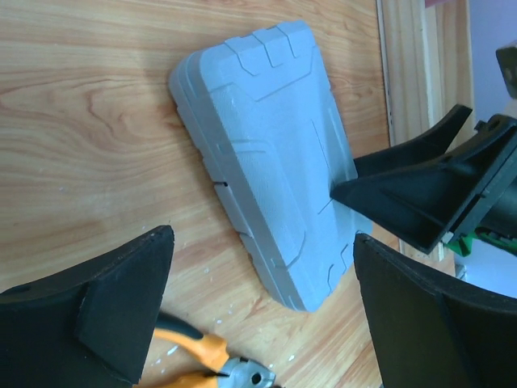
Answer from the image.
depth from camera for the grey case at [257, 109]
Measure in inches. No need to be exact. I'd say 8 in.
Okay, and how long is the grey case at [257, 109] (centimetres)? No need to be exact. I make the grey case at [257, 109] about 19 cm.
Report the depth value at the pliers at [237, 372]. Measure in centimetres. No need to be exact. Looks like 22 cm.
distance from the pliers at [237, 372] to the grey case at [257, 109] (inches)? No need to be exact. approx 7 in
